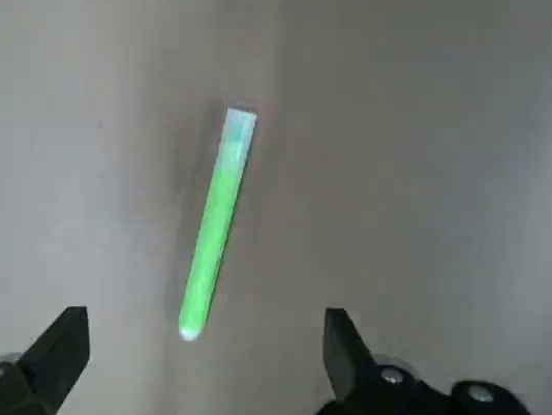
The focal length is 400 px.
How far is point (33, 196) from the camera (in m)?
0.221
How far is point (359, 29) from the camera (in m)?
0.200
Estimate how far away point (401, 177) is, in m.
0.217
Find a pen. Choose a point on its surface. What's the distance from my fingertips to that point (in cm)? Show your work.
Where the fingertips would meet: pixel (209, 314), depth ≈ 15.6 cm
Pen: pixel (214, 224), depth ≈ 21.6 cm
Forward = object depth - fingertip depth = 21.6 - 15.6 = 6.0 cm
Right of the fingertips ≈ 0.0 cm
Down from the fingertips ≈ -2.9 cm
Total distance = sqrt(forward^2 + right^2 + down^2) = sqrt(6.0^2 + 0.0^2 + (-2.9)^2) = 6.7 cm
